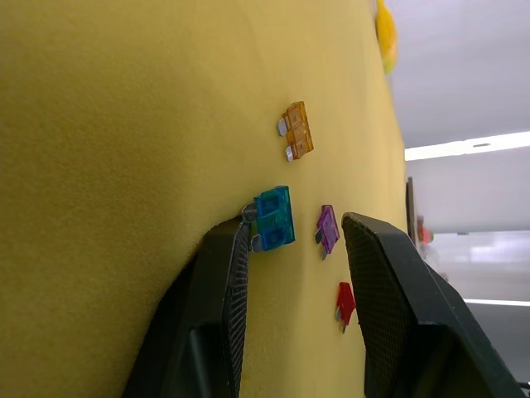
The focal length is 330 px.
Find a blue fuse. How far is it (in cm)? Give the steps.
Pixel: (273, 217)
Edges: (262, 192), (278, 247)
Apparent size = √((278 − 262)² + (247 − 192)²) = 57 px
Actual size ≈ 1.7 cm
Distance from the camera = focal length × actual size / apparent size = 330 × 1.7 / 57 = 9.8 cm
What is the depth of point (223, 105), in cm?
8.8
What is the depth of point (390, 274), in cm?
6.3
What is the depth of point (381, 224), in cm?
8.4
